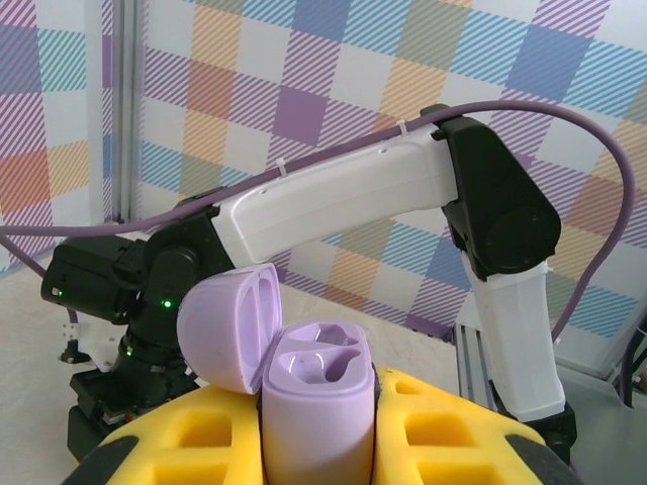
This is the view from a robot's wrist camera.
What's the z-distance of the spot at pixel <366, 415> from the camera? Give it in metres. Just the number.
0.066
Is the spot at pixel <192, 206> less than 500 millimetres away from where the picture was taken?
Yes.
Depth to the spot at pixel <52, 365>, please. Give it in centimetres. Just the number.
48.2
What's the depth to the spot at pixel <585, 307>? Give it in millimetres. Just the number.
707
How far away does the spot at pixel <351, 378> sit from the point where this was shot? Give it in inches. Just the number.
2.7
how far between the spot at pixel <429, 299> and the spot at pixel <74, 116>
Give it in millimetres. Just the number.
722
